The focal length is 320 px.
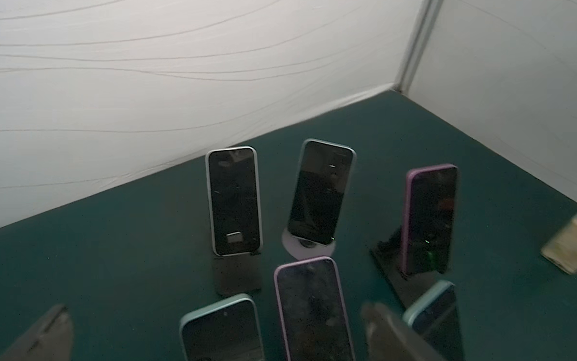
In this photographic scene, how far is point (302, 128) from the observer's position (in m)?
0.796

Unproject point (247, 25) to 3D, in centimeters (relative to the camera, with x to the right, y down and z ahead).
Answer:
(-7.6, -26.3, 56.4)

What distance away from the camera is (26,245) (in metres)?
0.498

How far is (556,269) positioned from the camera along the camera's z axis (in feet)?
2.037

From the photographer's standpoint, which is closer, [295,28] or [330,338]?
[330,338]

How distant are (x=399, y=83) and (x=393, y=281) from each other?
0.590m

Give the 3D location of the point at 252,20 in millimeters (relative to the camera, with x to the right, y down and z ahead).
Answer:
(-65, -271, 564)

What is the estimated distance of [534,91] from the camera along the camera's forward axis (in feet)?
2.497

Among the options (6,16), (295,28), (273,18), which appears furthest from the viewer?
(295,28)

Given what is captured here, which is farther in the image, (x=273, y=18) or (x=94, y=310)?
(x=273, y=18)

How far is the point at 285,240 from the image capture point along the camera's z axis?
1.911 feet

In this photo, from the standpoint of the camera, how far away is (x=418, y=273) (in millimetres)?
523

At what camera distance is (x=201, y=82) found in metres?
0.582

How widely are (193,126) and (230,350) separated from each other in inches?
17.02

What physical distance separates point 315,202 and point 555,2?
1.864 feet

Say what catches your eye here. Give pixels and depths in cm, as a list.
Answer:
- purple-cased phone [315,339]: 38.3 cm

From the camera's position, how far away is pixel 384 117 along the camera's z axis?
858 mm

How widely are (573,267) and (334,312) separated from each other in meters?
0.426
